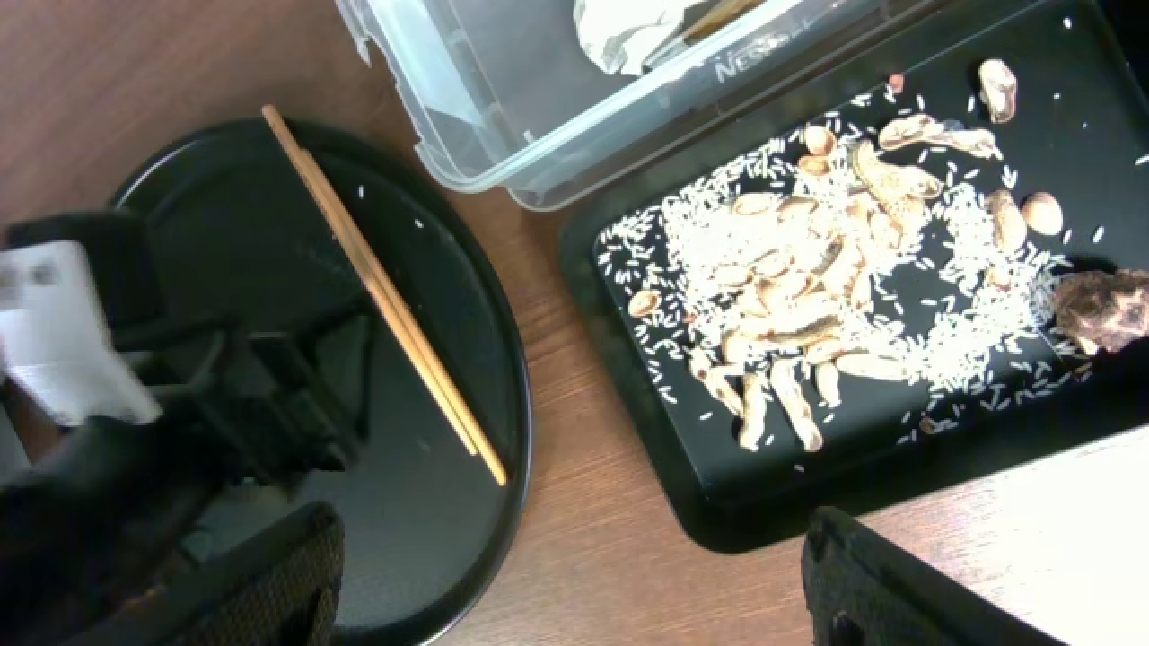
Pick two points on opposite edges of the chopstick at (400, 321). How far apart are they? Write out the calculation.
True size ≈ 26.5 cm
Edges: (268, 106), (501, 485)
Apparent size = √((501 − 268)² + (485 − 106)²) = 445 px
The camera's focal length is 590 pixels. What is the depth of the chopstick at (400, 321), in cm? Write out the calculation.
Distance from the camera = focal length × true size / apparent size = 590 × 26.5 / 445 = 35.1 cm
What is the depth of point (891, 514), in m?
0.295
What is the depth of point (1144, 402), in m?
0.244
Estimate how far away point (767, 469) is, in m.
0.308
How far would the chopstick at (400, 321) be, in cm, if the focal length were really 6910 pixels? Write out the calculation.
Distance from the camera = focal length × true size / apparent size = 6910 × 26.5 / 445 = 411.5 cm
